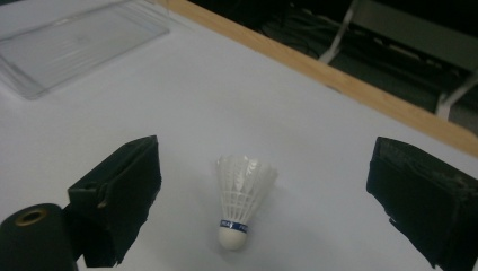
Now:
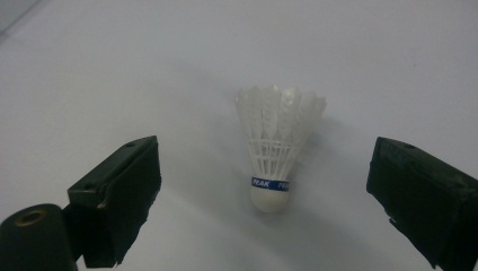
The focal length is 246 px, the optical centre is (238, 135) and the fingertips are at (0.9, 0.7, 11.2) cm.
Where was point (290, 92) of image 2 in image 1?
[254, 161]
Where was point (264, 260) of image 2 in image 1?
out of view
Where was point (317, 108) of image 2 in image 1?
[271, 175]
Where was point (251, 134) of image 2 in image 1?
[225, 187]
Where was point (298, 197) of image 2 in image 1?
[253, 242]
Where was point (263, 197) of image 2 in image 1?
[228, 235]
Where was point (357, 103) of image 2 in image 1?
[301, 179]
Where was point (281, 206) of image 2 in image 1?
[240, 244]
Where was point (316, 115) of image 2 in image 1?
[270, 180]
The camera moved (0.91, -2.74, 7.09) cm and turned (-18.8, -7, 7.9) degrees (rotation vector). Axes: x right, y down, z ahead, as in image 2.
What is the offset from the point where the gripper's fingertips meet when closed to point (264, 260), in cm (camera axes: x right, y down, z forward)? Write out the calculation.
In image 1: out of view, so can't triangulate
Depth ≈ 16.6 cm
Right of the camera = (x - centre x) · depth / focal length = (264 - 238) · 16.6 / 246 = 1.8 cm
Down from the camera = (y - centre y) · depth / focal length = (260 - 135) · 16.6 / 246 = 8.4 cm
Offset = (right, down, depth) - fingertips = (1.8, 8.4, 16.6) - (0.9, 0.7, 11.2) = (0.9, 7.7, 5.4) cm
Is that point where the fingertips would close? no
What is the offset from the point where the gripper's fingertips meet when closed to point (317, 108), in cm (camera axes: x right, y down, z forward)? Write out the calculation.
In image 1: (271, 175)
Lens distortion: small
Without the rotation = (271, 175) rotated by (18.8, 7, -7.9) degrees = (302, 86)
Disparity in y = 86 - 108 = -22 px
Pixels from centre = 86 - 135 = -49 px
Depth = (focal length · move down - pixels from centre · move ahead) / disparity = (246 · (-2.74) - (-49) · 7.09) / (-22) = (-674.04 - (-347.41)) / (-22) = -326.63 / (-22) = 14.8 cm
Right of the camera = (x - centre x) · depth / focal length = (317 - 238) · 14.8 / 246 = 4.8 cm
Down from the camera = (y - centre y) · depth / focal length = (108 - 135) · 14.8 / 246 = -1.6 cm
Offset = (right, down, depth) - fingertips = (4.8, -1.6, 14.8) - (0.9, 0.7, 11.2) = (3.9, -2.3, 3.6) cm
Is that point where the fingertips would close? no
